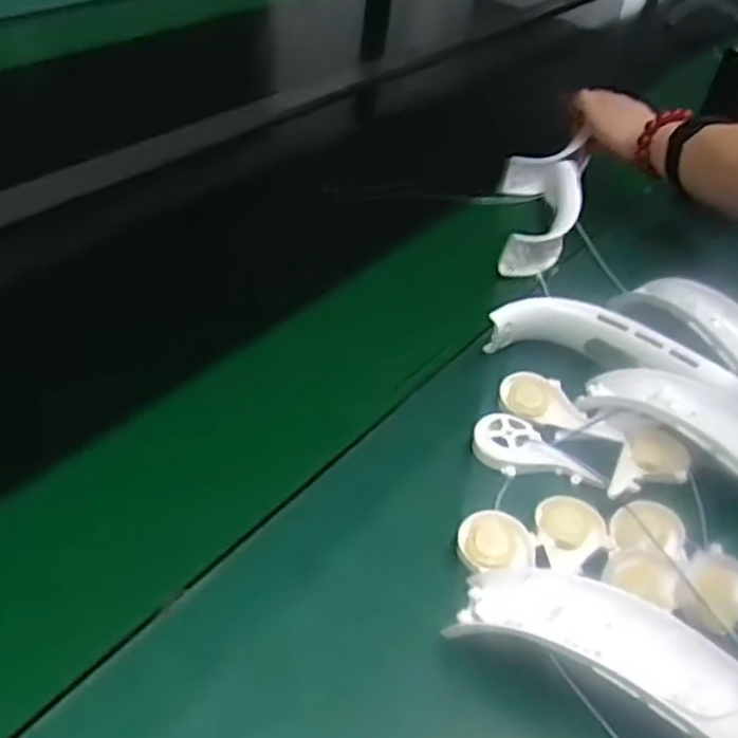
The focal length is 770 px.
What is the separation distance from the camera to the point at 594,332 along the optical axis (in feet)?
1.99

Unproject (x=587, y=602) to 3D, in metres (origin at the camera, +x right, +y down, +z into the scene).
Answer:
(0.117, 0.125, 0.415)

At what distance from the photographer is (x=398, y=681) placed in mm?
398

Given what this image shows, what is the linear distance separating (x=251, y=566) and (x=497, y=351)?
0.931ft

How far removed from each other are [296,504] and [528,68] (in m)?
1.30

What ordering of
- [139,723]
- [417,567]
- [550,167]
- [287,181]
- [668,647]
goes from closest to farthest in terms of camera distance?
1. [139,723]
2. [668,647]
3. [417,567]
4. [550,167]
5. [287,181]

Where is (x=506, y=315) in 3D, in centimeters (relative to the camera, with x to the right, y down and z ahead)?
(10.9, -4.2, 61.2)

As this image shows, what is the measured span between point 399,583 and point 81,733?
7.19 inches

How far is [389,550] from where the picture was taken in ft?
1.55

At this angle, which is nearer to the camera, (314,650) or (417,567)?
(314,650)

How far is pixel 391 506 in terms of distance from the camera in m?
0.50

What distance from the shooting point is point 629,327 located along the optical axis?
1.941 feet

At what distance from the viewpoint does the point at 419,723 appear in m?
0.38

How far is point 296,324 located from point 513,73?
43.93 inches

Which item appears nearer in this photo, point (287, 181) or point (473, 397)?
point (473, 397)

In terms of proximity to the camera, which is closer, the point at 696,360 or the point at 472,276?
the point at 696,360

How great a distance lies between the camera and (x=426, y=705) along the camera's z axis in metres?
0.39

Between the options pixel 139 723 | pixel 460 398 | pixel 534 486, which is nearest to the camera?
pixel 139 723

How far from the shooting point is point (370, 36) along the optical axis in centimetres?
178.6

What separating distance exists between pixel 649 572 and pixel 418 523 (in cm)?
14.2

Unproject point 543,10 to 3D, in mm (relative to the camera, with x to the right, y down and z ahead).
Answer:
(334, -686, 1477)

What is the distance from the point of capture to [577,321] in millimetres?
605

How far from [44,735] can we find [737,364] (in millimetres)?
541
